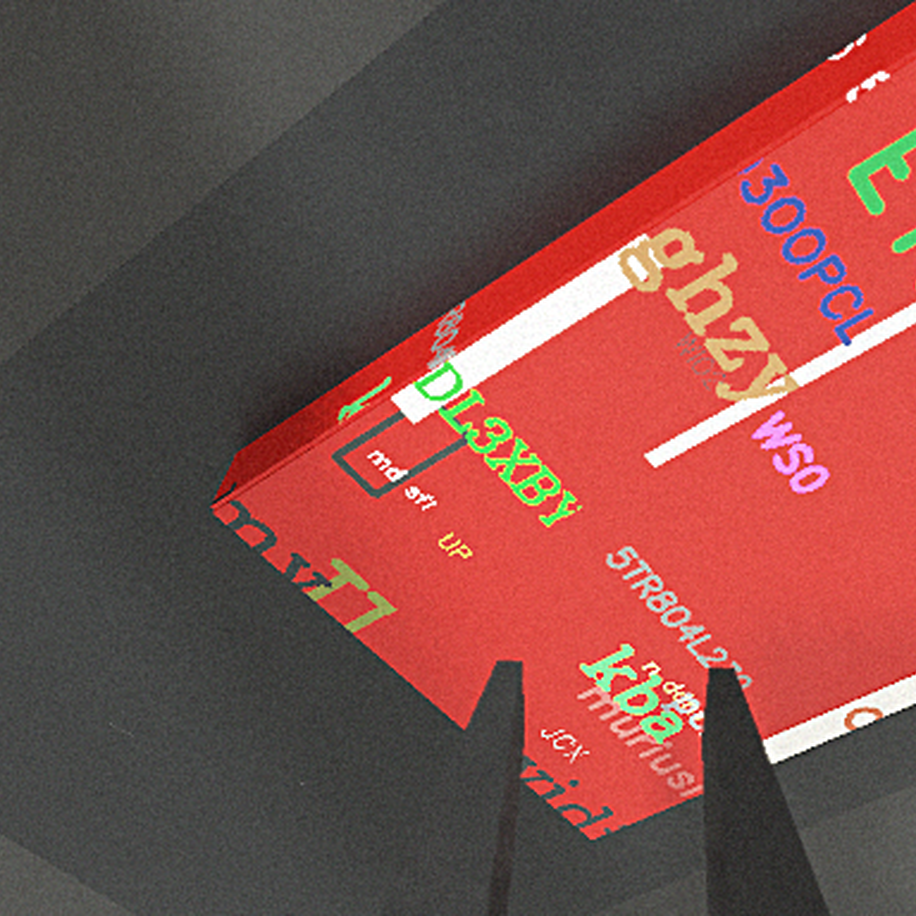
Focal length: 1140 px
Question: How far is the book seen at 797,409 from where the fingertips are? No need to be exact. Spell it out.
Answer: nine centimetres

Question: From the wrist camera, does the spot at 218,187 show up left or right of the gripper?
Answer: left

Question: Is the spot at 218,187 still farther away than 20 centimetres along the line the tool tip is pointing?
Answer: no

